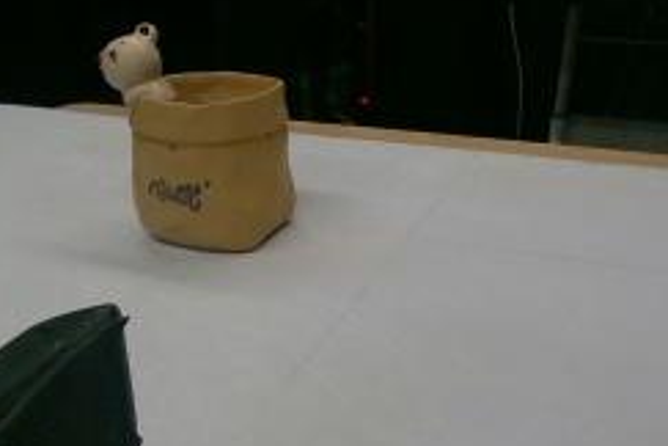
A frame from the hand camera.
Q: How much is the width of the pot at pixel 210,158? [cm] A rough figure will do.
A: 8
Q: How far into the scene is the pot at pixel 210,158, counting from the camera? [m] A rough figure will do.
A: 0.28
